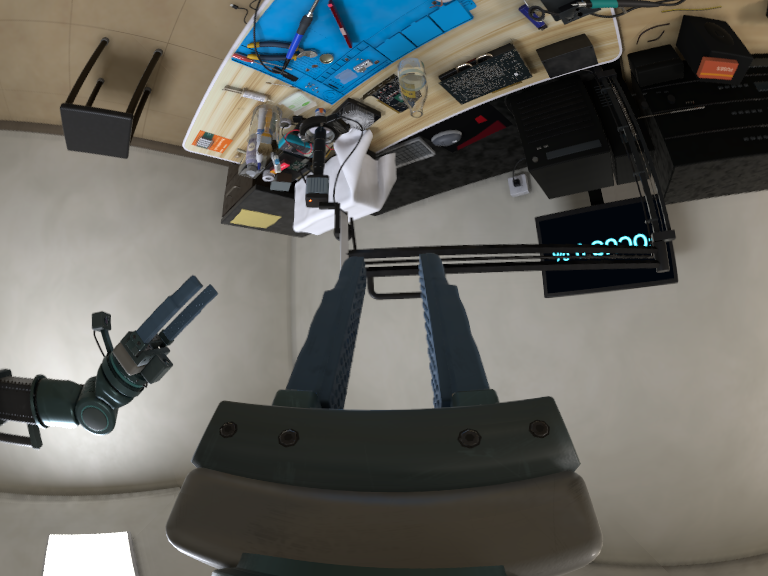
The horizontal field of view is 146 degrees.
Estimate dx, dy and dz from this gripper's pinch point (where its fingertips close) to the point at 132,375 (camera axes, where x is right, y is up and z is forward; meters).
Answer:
(-0.312, -0.118, 0.100)

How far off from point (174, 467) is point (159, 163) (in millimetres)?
2164

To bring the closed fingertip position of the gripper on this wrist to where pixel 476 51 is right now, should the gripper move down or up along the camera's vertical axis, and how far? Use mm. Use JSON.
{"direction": "up", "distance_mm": 515}

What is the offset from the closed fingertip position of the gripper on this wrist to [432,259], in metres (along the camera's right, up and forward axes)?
(0.020, 0.004, -0.015)

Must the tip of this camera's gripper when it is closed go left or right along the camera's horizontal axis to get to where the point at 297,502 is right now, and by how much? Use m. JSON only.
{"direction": "left", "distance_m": 0.020}

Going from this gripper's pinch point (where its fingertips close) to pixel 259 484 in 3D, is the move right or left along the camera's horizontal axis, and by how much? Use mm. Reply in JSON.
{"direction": "left", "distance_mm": 28}

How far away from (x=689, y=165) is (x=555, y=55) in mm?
393

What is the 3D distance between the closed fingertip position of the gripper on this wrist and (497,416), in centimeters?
11.9

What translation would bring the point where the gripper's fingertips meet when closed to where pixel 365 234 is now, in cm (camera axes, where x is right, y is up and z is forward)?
(-11.8, 31.6, 165.7)

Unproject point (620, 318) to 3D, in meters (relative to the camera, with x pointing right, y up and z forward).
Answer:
(0.866, -0.112, 0.866)

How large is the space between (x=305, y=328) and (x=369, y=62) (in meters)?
1.954

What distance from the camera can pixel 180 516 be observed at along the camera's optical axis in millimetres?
36

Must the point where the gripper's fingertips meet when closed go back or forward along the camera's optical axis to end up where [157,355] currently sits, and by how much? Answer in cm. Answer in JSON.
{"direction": "forward", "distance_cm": 12.7}

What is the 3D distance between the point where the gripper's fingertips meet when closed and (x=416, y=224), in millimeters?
1437

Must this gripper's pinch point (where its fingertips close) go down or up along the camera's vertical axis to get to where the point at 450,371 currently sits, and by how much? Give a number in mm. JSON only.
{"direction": "down", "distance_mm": 35}

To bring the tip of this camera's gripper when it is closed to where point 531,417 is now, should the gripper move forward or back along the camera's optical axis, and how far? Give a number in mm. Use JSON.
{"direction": "back", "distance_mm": 113}

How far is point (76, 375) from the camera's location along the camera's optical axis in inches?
43.80

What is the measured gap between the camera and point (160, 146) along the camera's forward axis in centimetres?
162.2

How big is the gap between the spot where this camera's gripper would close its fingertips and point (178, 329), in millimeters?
345

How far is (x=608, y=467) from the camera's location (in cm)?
80.3
